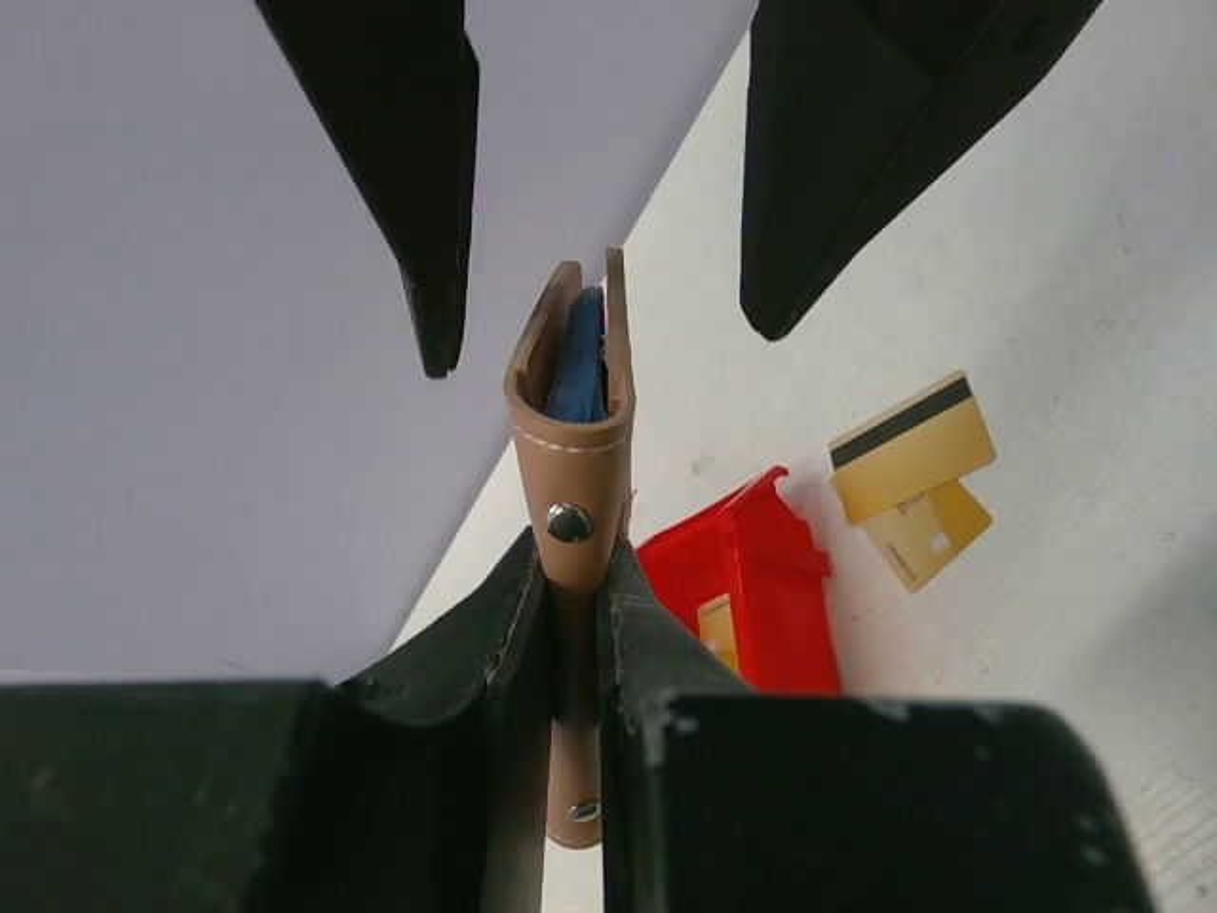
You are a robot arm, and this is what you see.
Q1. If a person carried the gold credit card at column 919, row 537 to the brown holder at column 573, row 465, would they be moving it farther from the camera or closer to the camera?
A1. closer

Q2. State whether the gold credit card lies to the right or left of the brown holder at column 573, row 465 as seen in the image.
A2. right

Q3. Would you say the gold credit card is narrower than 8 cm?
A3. Yes

